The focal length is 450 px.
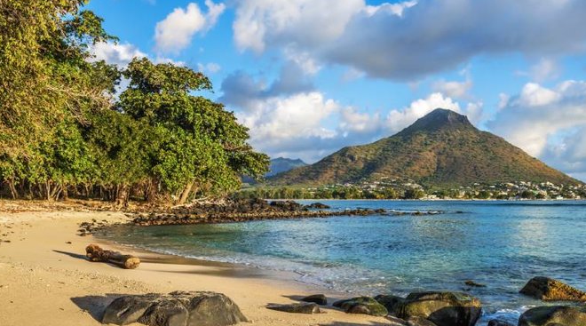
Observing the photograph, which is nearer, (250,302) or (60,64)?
(250,302)

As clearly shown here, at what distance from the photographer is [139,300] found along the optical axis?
7626 mm

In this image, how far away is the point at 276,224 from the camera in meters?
44.5

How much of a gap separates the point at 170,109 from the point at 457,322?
42.2 m

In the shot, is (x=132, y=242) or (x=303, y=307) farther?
(x=132, y=242)

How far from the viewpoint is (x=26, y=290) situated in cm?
913

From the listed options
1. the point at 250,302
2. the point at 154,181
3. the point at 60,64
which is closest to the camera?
the point at 250,302

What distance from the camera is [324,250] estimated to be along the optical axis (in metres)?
24.6

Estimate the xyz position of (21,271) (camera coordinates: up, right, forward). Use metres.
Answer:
(-2.58, -6.41, 10.84)

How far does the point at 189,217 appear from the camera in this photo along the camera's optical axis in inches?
1636

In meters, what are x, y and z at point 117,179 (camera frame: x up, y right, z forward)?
(-1.58, -16.00, 41.78)

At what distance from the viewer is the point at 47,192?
4104cm

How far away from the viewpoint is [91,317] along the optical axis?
302 inches

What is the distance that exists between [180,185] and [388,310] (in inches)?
1553

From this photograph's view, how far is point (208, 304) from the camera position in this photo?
25.6ft

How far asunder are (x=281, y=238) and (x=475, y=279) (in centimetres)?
1629

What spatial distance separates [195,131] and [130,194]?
1313 centimetres

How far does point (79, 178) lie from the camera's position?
37.7 m

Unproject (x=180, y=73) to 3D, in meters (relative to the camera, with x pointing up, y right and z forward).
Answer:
(10.23, -12.82, 52.50)

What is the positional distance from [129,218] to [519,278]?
3090cm

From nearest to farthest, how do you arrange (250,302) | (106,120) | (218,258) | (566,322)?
(566,322) → (250,302) → (218,258) → (106,120)

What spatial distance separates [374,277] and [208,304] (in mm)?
10089

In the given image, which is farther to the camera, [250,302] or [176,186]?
[176,186]
